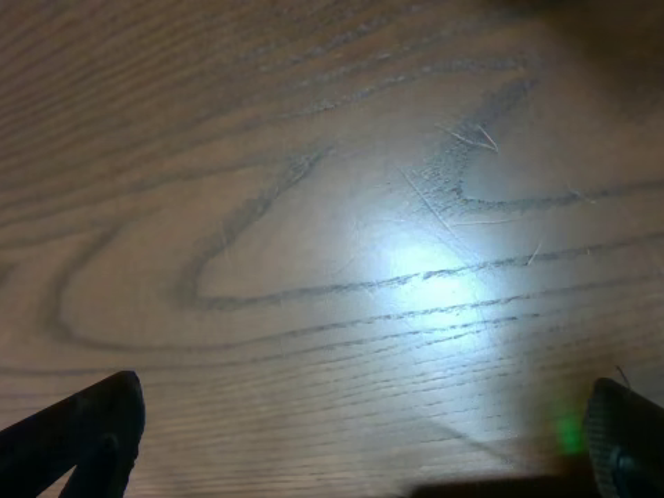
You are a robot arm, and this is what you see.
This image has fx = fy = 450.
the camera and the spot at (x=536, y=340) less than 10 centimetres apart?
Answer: no
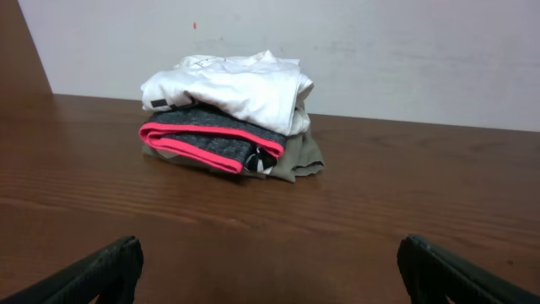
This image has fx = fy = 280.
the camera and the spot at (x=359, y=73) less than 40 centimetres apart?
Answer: no
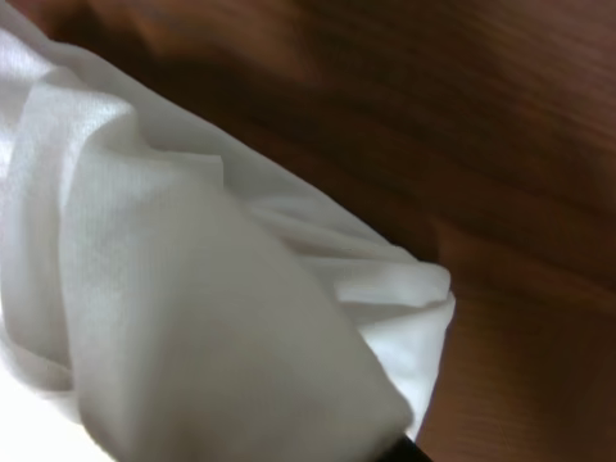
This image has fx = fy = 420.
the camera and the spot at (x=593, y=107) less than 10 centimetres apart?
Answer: no
